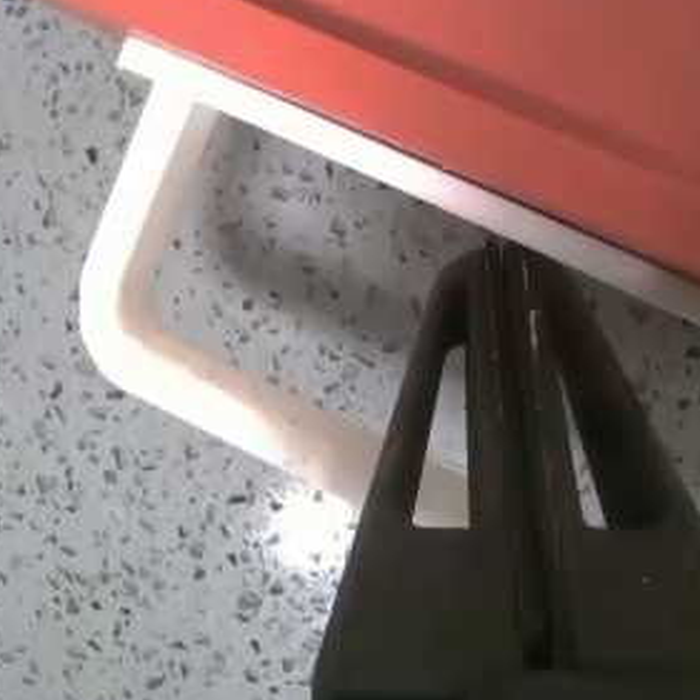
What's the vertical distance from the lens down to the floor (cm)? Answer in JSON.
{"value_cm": 16.8}
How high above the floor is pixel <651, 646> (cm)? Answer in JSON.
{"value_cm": 10.2}
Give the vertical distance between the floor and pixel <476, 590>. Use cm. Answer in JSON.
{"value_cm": 9.9}
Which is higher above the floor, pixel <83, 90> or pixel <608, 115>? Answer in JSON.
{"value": "pixel <608, 115>"}
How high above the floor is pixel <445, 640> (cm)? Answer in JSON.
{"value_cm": 10.3}
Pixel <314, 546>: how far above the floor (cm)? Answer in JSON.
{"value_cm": 0.0}
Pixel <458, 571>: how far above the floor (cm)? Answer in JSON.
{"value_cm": 9.7}
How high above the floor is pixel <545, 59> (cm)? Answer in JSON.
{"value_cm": 7.8}
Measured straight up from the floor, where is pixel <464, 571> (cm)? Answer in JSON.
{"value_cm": 9.7}
